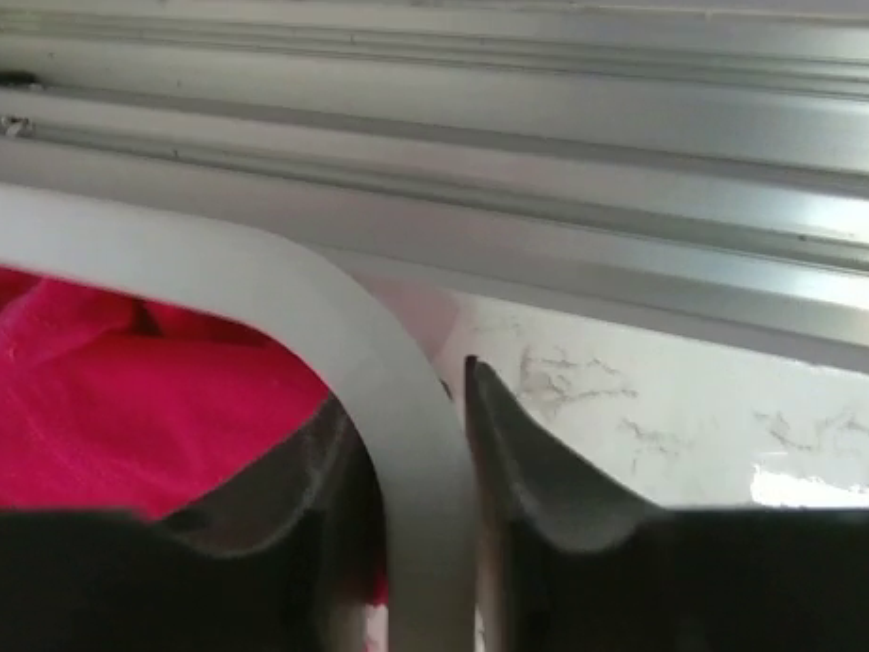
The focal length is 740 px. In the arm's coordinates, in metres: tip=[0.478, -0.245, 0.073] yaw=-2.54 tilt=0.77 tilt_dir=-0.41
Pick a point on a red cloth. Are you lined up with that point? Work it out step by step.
Red cloth: pixel (42, 392)
Where the gripper would land if lowered straight down: (521, 311)
Gap right in the image ≈ -0.071 m
Gap up in the image ≈ -0.002 m
Image right, in the arm's axes = (cos(yaw), sin(yaw)) = (cos(-2.54), sin(-2.54)) = (-0.824, -0.566)
Image up, in the arm's axes = (-sin(yaw), cos(yaw)) = (0.566, -0.824)
Move = gap right · image right + gap up · image up = -0.071 · (-0.824, -0.566) + (-0.002) · (0.566, -0.824) = (0.057, 0.042) m
New position = tip + move = (0.478, -0.245) + (0.057, 0.042) = (0.535, -0.203) m
Distance to move = √(0.057² + 0.042²) = 0.071 m
Lined up (within 0.02 m)? 0.071 ≥ 0.02, so no
